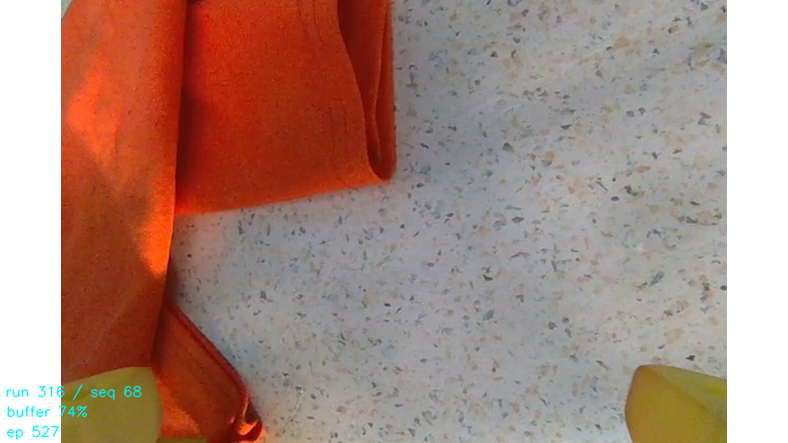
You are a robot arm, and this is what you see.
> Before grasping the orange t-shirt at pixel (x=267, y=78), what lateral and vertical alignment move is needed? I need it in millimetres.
49 mm left, 31 mm up
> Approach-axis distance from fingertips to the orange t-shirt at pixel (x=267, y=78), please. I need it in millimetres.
134 mm
